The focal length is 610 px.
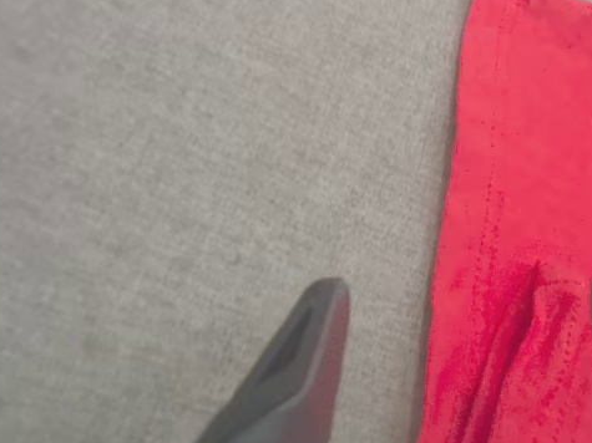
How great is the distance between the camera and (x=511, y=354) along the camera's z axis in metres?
0.140

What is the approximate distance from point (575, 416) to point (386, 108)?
0.094 m

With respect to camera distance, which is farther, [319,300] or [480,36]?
[480,36]

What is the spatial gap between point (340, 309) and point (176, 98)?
0.257ft

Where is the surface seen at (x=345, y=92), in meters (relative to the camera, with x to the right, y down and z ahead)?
(0.013, -0.035, 0.169)

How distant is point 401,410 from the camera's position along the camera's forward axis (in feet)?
0.445

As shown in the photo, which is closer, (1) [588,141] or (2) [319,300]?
(2) [319,300]

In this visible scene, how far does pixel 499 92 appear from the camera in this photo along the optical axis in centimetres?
18.2

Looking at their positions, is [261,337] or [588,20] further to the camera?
[588,20]

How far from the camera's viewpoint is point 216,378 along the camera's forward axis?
130 mm

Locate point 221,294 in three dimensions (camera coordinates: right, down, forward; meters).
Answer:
(-0.015, 0.015, 0.137)

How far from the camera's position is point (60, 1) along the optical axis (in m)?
0.160

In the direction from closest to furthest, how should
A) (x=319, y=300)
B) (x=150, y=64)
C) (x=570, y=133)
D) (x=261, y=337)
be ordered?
(x=319, y=300) → (x=261, y=337) → (x=150, y=64) → (x=570, y=133)

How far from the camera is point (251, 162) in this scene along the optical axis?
152 mm

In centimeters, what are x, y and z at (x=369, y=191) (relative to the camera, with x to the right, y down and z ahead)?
(1.8, -0.8, 15.6)

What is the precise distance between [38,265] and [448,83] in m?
0.114

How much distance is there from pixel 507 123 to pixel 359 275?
70 millimetres

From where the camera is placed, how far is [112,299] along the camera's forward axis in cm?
13.3

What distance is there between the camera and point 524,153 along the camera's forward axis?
172mm

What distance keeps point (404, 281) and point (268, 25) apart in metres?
0.079

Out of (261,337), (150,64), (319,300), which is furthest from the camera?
(150,64)

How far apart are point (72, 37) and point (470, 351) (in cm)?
11.5

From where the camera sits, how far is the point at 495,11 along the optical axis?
0.650 ft
